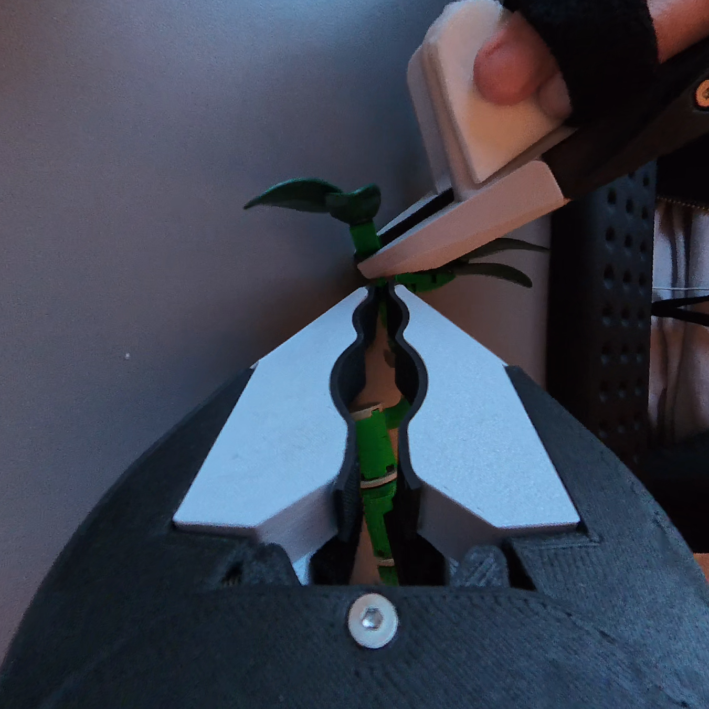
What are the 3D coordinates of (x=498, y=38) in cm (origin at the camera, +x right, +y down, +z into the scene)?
(3.6, -7.8, 9.6)

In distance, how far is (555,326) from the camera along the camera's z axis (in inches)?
9.03

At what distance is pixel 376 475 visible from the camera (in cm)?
14.2

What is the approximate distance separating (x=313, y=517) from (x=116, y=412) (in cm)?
7.4

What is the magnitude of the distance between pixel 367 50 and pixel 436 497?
16.2 cm

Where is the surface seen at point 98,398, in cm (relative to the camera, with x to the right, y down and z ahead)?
(-6.5, 1.1, 11.6)

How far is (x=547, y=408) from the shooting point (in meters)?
0.083

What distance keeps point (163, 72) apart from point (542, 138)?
107 millimetres

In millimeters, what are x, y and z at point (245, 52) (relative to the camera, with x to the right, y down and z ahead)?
(-33, -94, 128)

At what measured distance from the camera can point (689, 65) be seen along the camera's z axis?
0.293ft

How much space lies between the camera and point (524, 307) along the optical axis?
8.63 inches

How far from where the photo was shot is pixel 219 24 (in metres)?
0.123

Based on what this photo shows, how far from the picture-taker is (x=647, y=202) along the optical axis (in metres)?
0.250

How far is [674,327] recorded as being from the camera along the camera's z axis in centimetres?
31.8

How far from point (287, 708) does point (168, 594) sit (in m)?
0.023

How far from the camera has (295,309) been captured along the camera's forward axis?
0.475ft

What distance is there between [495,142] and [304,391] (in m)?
0.085
